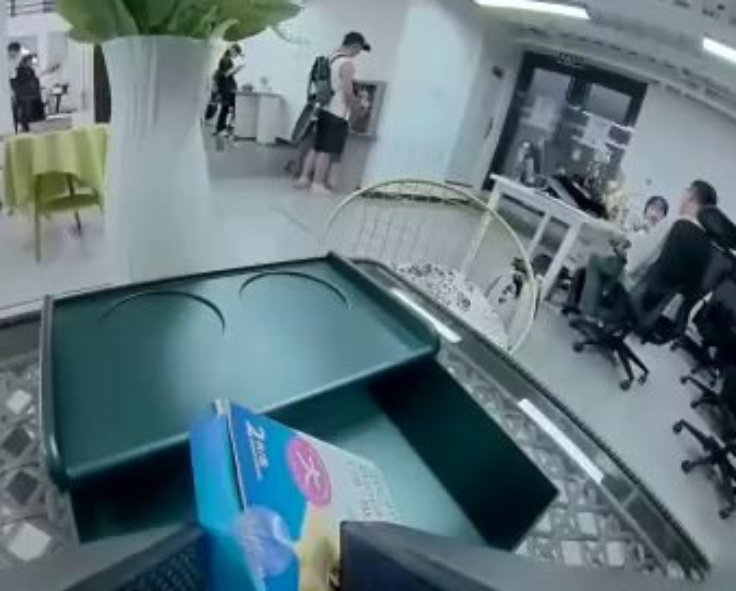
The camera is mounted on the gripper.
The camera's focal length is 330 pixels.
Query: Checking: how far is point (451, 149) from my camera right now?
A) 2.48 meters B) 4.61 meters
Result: B
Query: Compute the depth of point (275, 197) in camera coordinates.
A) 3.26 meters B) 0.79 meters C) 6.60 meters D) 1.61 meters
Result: A
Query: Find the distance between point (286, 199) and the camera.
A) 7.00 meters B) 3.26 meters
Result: B
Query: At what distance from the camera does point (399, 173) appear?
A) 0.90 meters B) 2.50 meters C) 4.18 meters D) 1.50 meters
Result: C
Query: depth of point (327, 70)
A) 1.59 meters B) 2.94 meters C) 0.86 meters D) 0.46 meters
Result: B
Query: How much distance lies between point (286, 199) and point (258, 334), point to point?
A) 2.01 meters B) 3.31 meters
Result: B
